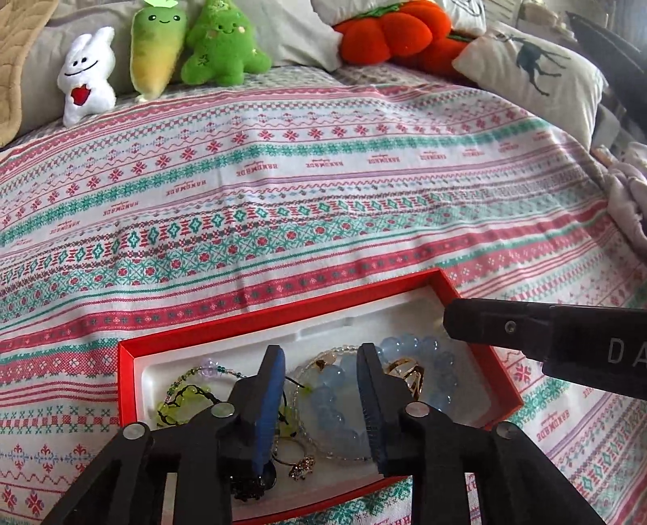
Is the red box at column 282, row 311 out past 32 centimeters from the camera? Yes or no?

no

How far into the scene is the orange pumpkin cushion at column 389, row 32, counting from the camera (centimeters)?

52.3 centimeters

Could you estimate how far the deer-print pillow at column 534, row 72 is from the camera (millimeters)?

446 millimeters

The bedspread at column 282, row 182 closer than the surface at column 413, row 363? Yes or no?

no

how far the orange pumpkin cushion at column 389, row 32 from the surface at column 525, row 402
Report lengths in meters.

0.755 meters

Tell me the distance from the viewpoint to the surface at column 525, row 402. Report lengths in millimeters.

156 millimeters

